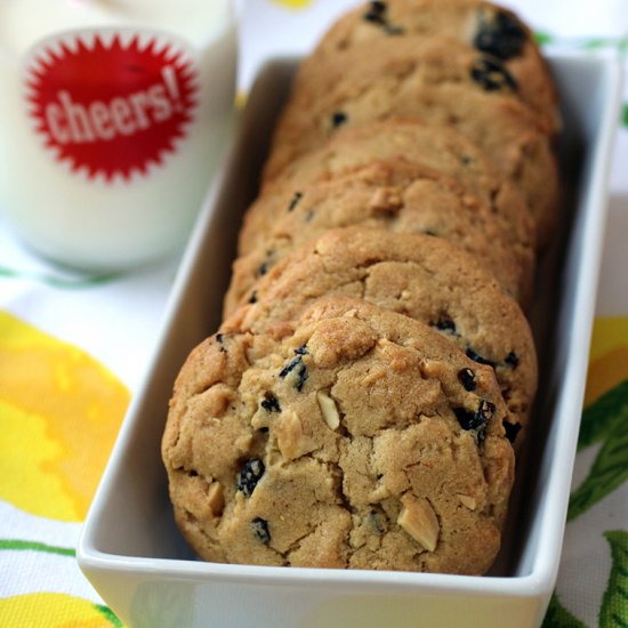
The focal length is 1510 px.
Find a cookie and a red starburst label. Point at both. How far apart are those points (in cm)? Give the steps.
Cookie: at (340, 447), depth ≈ 32.0 cm
Red starburst label: at (111, 99), depth ≈ 40.7 cm
Difference across the image ≈ 10.5 cm
Depth difference = 40.7 − 32.0 = 8.7 cm
Straight-line distance = √(difference across the image² + depth difference²) = √(10.5² + 8.7²) = 13.6 cm
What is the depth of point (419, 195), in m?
0.364
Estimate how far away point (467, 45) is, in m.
0.424
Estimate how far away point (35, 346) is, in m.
0.422
